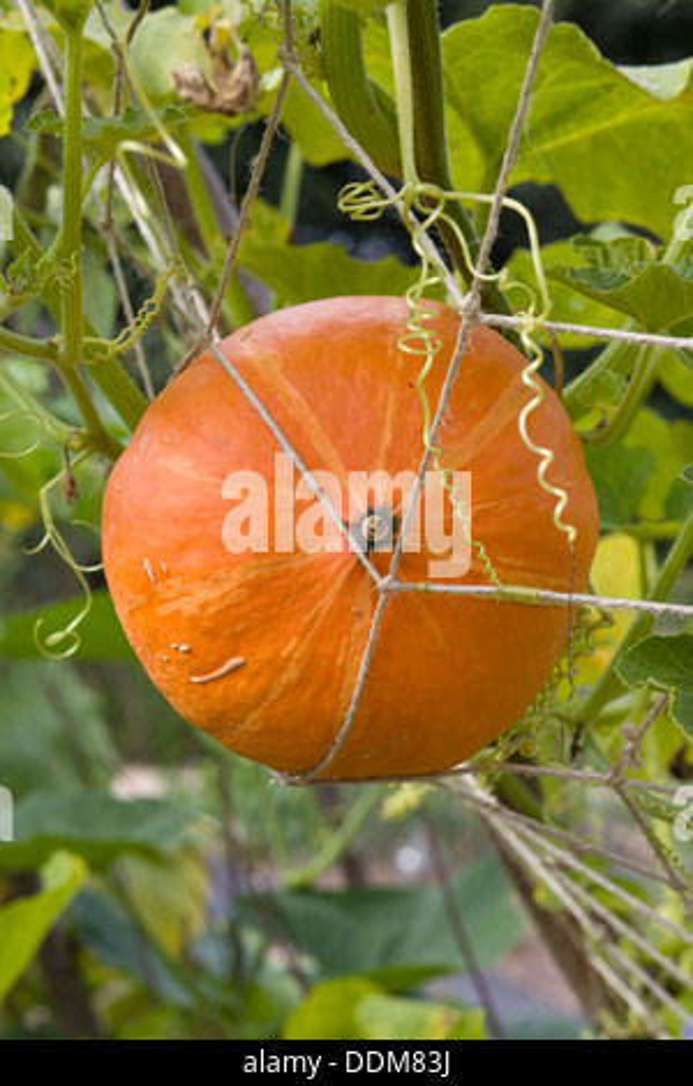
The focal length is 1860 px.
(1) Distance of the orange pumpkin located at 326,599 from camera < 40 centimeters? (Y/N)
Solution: N
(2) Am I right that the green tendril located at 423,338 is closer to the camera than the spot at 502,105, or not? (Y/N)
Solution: Y
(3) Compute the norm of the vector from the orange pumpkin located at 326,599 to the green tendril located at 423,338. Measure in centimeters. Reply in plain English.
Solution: The orange pumpkin located at 326,599 and the green tendril located at 423,338 are 12.1 centimeters apart.
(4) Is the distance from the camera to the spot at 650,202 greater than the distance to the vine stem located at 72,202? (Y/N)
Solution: Y
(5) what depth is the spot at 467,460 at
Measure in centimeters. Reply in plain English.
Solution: The distance from the camera to the spot at 467,460 is 80.8 centimeters.
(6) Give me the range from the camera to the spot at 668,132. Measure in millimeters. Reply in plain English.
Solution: Seen from the camera, the spot at 668,132 lies at a depth of 1150 millimeters.
